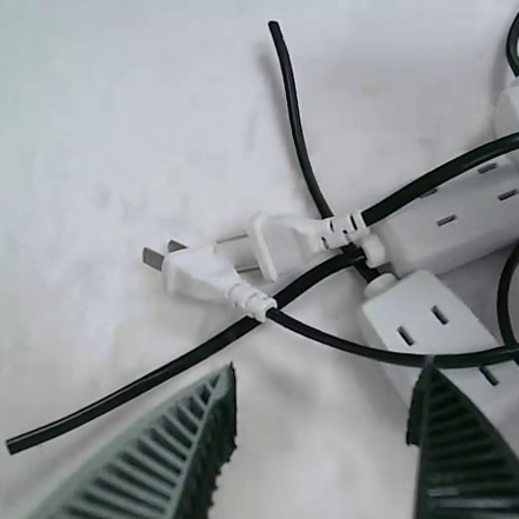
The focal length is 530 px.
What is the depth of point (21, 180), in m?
0.204
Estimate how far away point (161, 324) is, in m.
0.177
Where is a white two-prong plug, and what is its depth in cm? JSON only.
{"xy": [195, 273], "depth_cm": 16.7}
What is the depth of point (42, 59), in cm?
22.1
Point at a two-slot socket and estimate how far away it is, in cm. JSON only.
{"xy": [436, 311], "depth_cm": 14.9}
